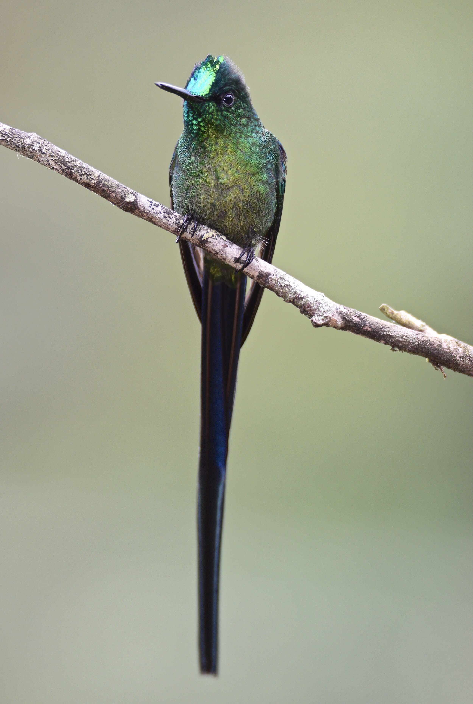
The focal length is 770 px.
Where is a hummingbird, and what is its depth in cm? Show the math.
Location: (223, 295)
Opposite edges: (210, 671), (227, 58)
Apparent span = √((227 - 210)² + (671 - 58)²) = 613 px
Real span ≈ 17.3 cm
Distance from the camera = focal length × real span / apparent span = 770 × 17.3 / 613 = 21.7 cm
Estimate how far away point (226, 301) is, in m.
0.229
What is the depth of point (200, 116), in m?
0.214
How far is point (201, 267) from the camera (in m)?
0.233
